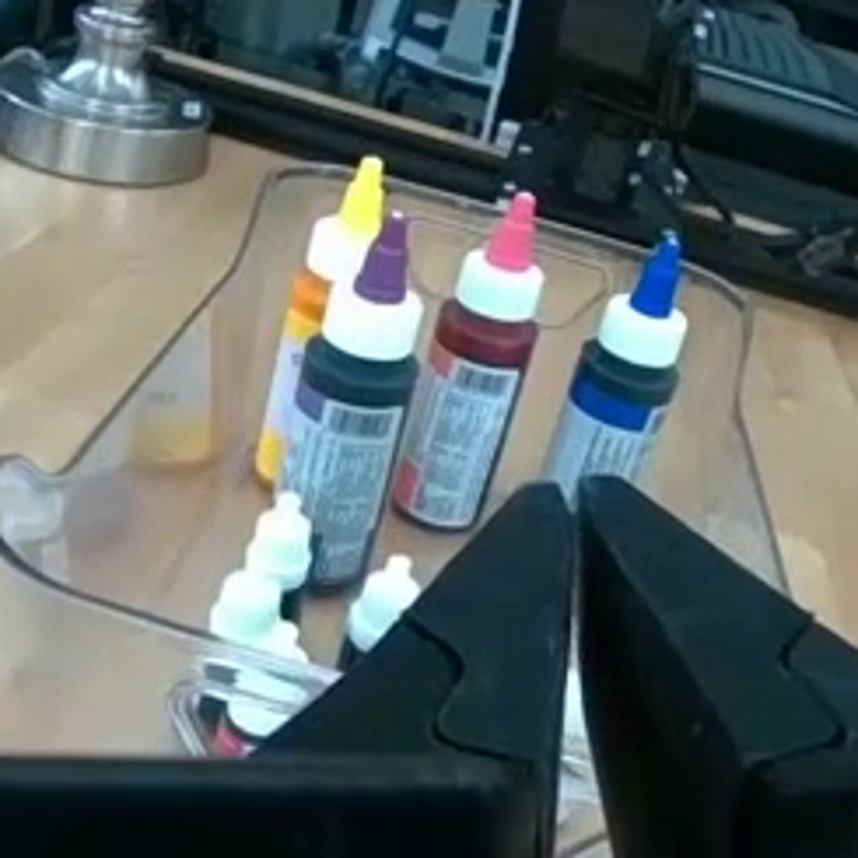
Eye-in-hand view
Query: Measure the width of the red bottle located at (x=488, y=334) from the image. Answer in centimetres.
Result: 3.3cm
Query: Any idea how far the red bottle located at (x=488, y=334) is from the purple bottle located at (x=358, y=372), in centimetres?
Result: 5.9cm
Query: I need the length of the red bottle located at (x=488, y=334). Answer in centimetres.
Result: 12.2cm
